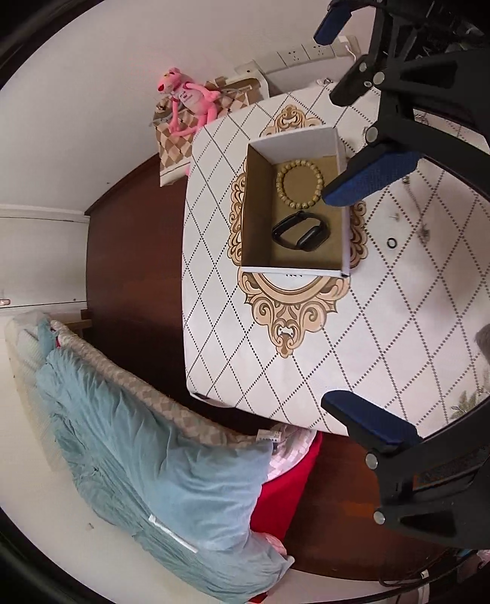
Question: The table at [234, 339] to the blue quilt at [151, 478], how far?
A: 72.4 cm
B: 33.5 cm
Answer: B: 33.5 cm

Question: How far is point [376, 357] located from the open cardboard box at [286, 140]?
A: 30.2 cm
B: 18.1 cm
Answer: A: 30.2 cm

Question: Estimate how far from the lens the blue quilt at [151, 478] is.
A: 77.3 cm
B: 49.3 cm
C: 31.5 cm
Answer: C: 31.5 cm

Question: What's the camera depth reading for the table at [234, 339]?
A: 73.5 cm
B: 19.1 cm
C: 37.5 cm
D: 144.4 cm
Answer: C: 37.5 cm

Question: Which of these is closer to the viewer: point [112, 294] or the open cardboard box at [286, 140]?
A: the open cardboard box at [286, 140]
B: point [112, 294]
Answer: A: the open cardboard box at [286, 140]

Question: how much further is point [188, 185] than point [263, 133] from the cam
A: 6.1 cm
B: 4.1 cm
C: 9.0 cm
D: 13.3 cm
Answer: C: 9.0 cm

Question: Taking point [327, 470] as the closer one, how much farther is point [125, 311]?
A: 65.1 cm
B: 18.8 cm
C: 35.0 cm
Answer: A: 65.1 cm

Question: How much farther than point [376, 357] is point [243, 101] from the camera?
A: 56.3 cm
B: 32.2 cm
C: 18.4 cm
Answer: B: 32.2 cm

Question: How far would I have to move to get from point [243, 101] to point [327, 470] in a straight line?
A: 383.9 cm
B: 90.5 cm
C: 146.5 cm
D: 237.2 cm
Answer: C: 146.5 cm

